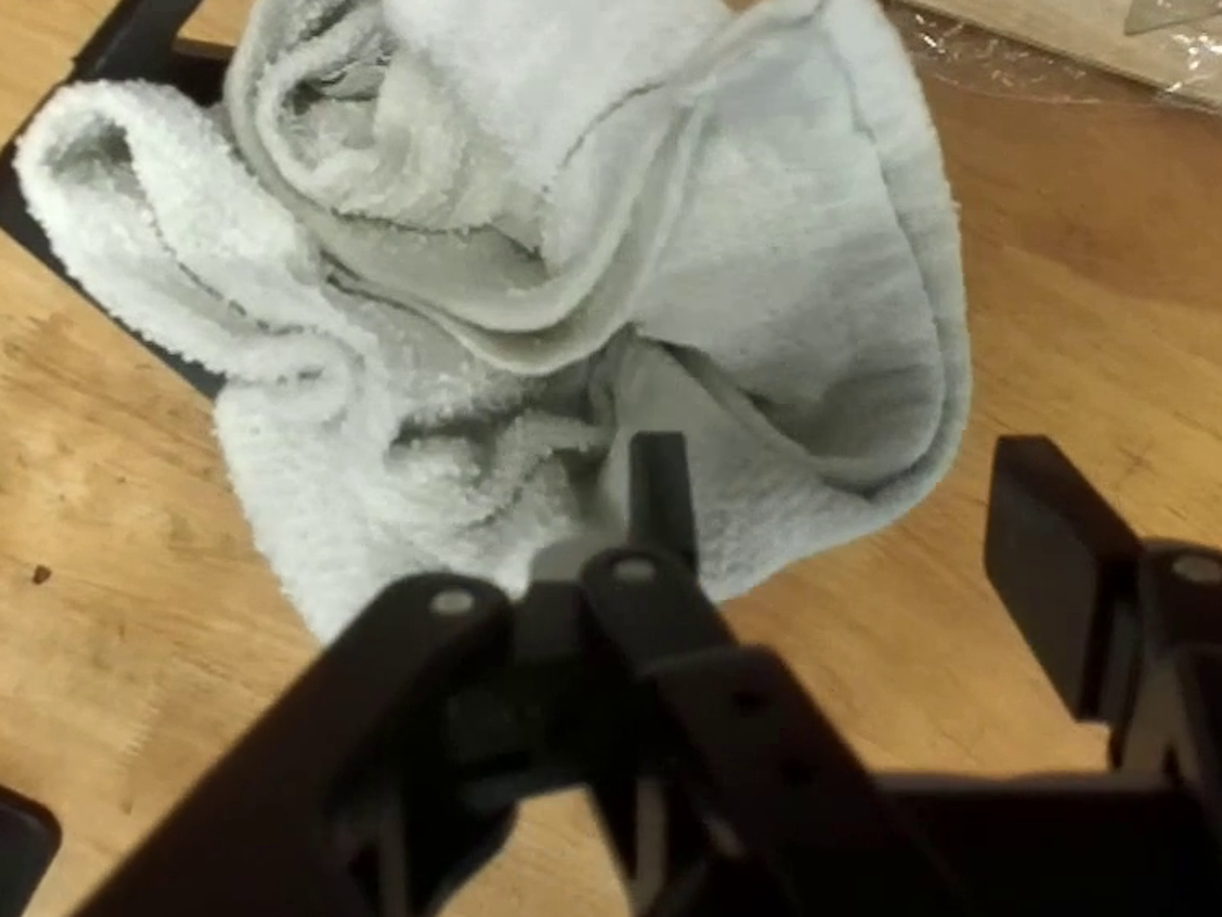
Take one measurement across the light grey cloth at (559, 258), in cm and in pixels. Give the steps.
Actual span ~ 12.4 cm
Endpoints: (220, 440), (910, 70)
Span in pixels = sqrt((910 - 220)**2 + (440 - 70)**2) = 783 px
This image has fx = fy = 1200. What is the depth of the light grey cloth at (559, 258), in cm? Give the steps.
Depth = focal length * actual span / span in pixels = 1200 * 12.4 / 783 = 19.0 cm
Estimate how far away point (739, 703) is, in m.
0.10
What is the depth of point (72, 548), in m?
0.35
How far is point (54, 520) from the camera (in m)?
0.35
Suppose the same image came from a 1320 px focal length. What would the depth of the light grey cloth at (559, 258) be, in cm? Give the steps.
Depth = focal length * actual span / span in pixels = 1320 * 12.4 / 783 = 20.9 cm
